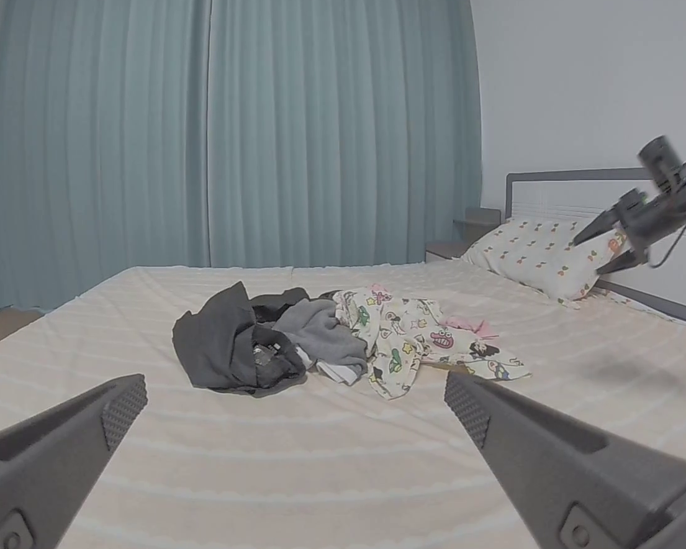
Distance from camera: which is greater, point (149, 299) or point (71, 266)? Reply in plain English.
In this photo, of point (149, 299) and point (71, 266), the more distant one is point (71, 266).
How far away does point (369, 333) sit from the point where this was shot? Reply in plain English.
Measured from the camera, point (369, 333) is 0.679 m away.
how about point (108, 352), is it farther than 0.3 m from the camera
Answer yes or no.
yes
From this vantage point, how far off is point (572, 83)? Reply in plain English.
As far as I can tell, point (572, 83) is 1.121 m from the camera.
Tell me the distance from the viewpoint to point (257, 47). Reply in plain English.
The range from the camera to point (257, 47) is 1.467 m.
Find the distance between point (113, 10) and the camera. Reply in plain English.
From the viewpoint of this photo, point (113, 10) is 1.197 m away.
